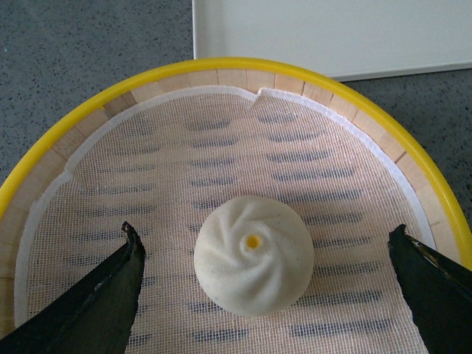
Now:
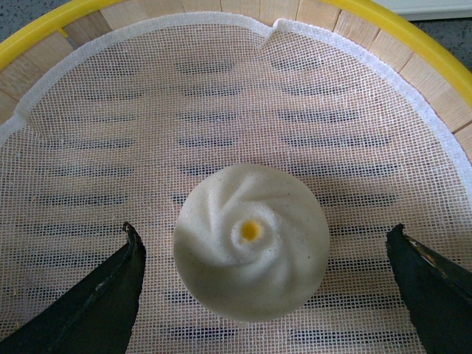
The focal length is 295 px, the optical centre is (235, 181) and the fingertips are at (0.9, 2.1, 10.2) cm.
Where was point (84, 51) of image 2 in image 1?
[116, 119]
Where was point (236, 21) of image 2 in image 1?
[230, 90]
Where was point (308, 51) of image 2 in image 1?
[285, 109]
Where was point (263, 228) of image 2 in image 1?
[262, 239]
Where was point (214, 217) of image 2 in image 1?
[226, 234]
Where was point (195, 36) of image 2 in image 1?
[199, 103]
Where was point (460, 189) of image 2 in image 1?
[407, 203]
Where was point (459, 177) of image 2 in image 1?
[405, 194]
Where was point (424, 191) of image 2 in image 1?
[382, 207]
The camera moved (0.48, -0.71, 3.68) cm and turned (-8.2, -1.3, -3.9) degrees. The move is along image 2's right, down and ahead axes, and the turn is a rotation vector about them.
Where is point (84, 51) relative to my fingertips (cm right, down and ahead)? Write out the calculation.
Match in image 1: (116, 119)
Lens distortion: small
With the camera's turn undone = (116, 119) rotated by (8.2, 1.3, 3.9) degrees = (125, 66)
Shift in x = 125 - 84 = 41 px
Pixels from centre = 125 - 235 = -110 px
Depth = (focal length * move right - pixels from centre * move ahead) / shift = (295 * 0.48 - (-110) * 3.68) / 41 = (141.6 - (-404.8)) / 41 = 546.4 / 41 = 13.3 cm
Right of the camera = (x - centre x) * depth / focal length = (84 - 235) * 13.3 / 295 = -6.8 cm
Down from the camera = (y - centre y) * depth / focal length = (51 - 181) * 13.3 / 295 = -5.9 cm
From the fingertips = (right, down, depth) - fingertips = (-6.8, -5.9, 13.3) - (0.9, 2.1, 10.2) = (-7.7, -8.0, 3.1) cm
Between the fingers? no
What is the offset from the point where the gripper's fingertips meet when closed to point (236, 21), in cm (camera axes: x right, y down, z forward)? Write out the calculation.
Match in image 1: (230, 90)
Lens distortion: small, but the shift is too small to rely on once the turn is undone
Depth: about 13.6 cm
Right of the camera = (x - centre x) * depth / focal length = (236 - 235) * 13.6 / 295 = 0.0 cm
Down from the camera = (y - centre y) * depth / focal length = (21 - 181) * 13.6 / 295 = -7.4 cm
From the fingertips = (right, down, depth) - fingertips = (0.0, -7.4, 13.6) - (0.9, 2.1, 10.2) = (-0.9, -9.5, 3.4) cm
Between the fingers? no
